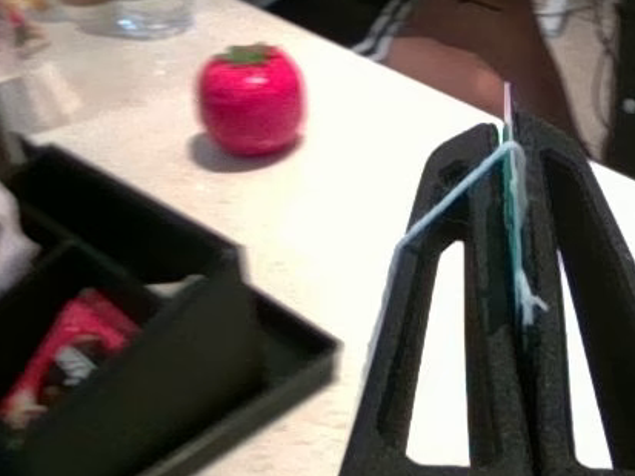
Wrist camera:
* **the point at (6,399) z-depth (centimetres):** 48.6
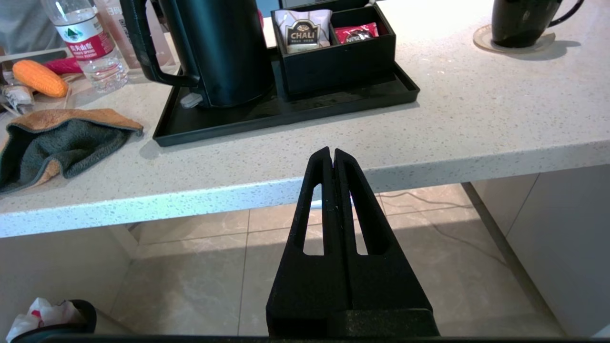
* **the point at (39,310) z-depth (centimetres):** 83.7
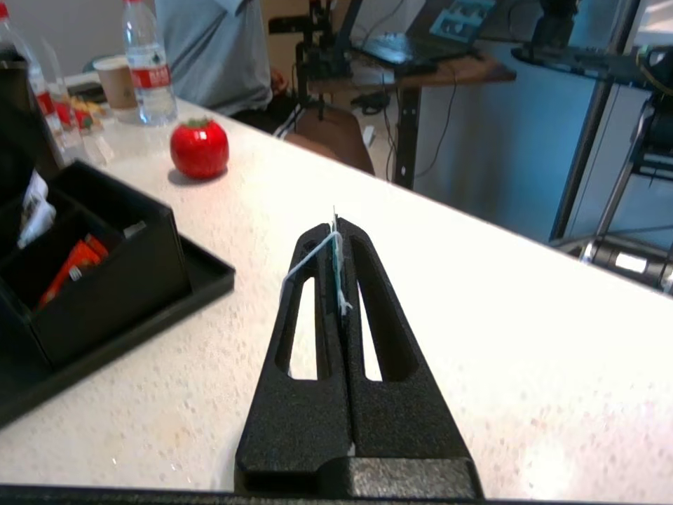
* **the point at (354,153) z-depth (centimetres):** 146.8
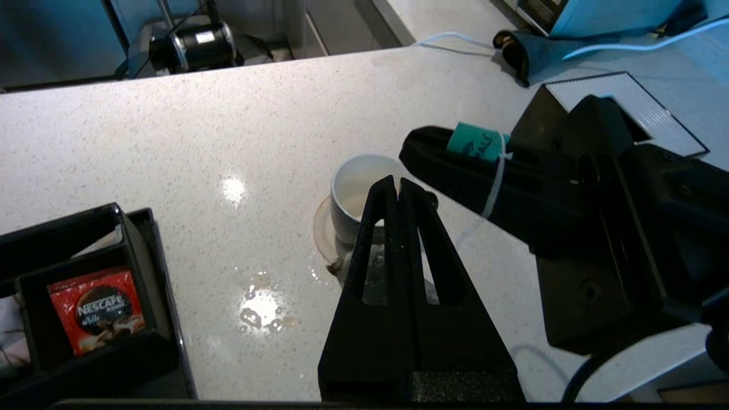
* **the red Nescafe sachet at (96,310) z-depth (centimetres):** 32.1
